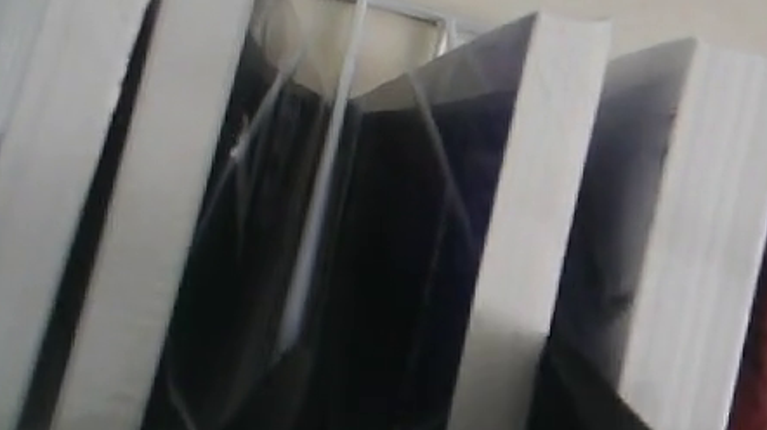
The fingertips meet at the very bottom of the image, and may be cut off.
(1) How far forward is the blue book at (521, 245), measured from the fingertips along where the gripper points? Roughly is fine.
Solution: 1 cm
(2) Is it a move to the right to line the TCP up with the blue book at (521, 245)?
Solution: yes
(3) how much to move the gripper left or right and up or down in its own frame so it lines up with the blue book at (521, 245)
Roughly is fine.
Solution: right: 1 cm and up: 2 cm
